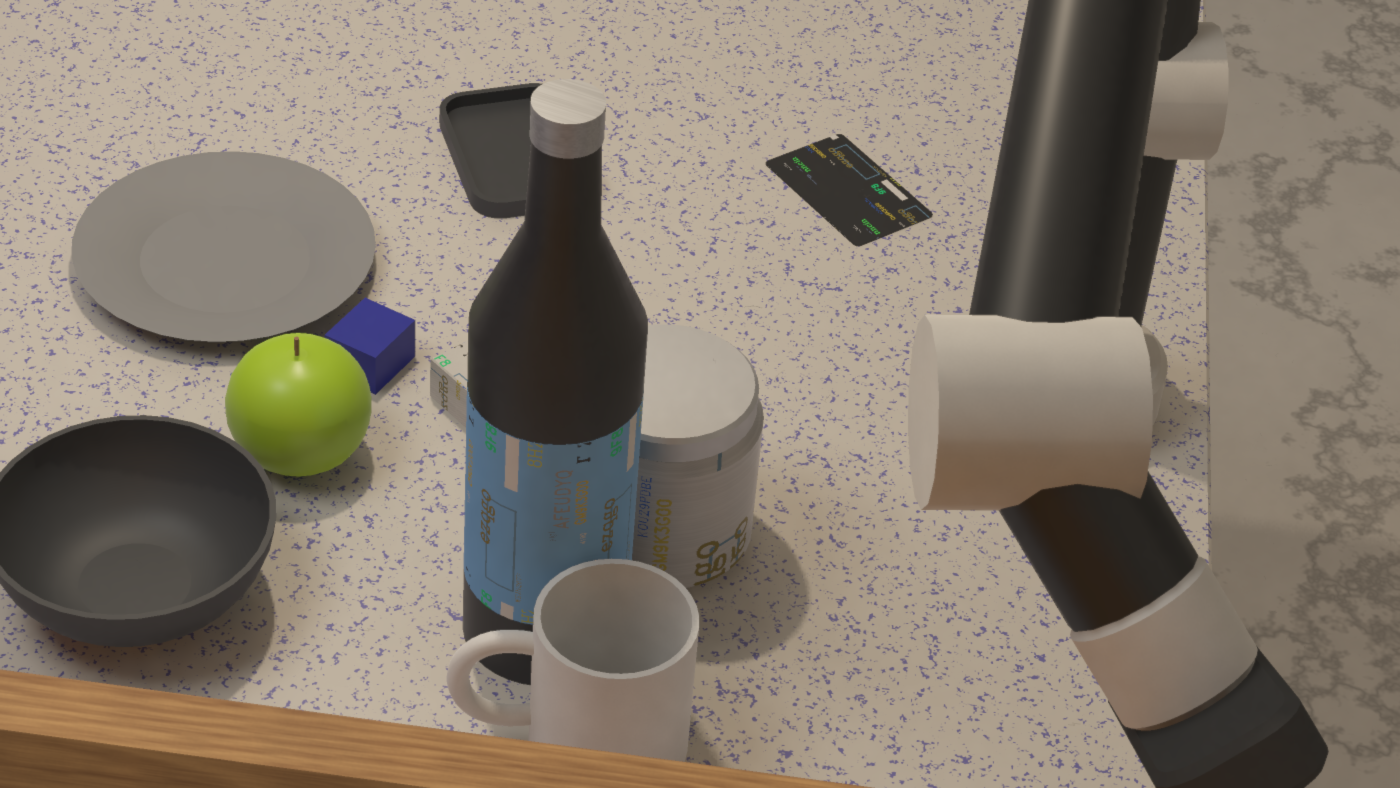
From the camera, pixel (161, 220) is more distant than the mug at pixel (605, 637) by 0.24 metres.
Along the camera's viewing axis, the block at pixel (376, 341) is 1.50 metres out.
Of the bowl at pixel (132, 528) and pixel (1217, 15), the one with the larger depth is pixel (1217, 15).
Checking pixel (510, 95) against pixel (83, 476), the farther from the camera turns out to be pixel (510, 95).
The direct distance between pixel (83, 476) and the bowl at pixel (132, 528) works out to 0.03 metres.
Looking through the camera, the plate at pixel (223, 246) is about 1.58 metres away.
